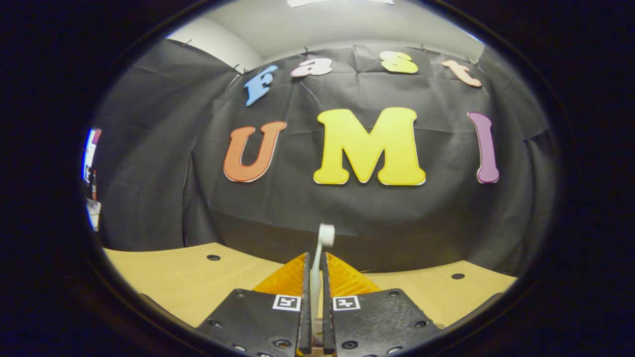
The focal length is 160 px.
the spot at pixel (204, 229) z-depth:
0.620 meters.
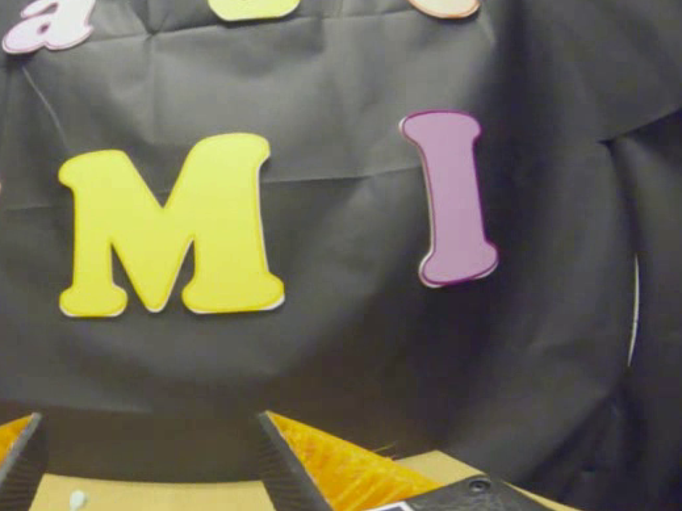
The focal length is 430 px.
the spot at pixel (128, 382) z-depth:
0.558 meters.
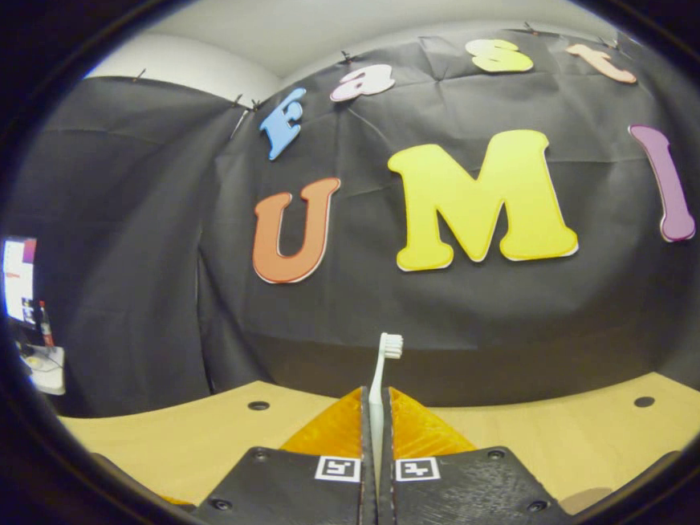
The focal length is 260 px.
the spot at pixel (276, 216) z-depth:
0.747 meters.
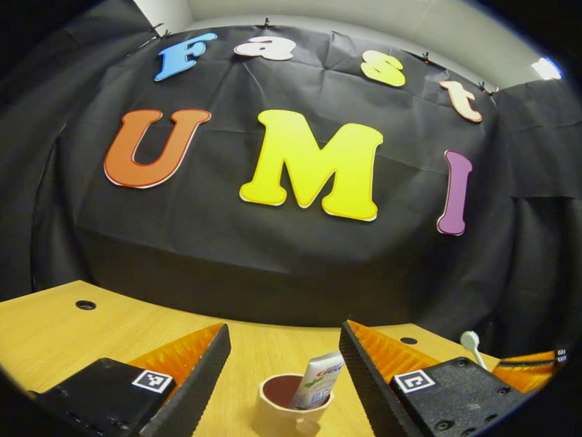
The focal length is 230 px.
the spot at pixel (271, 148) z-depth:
0.552 meters.
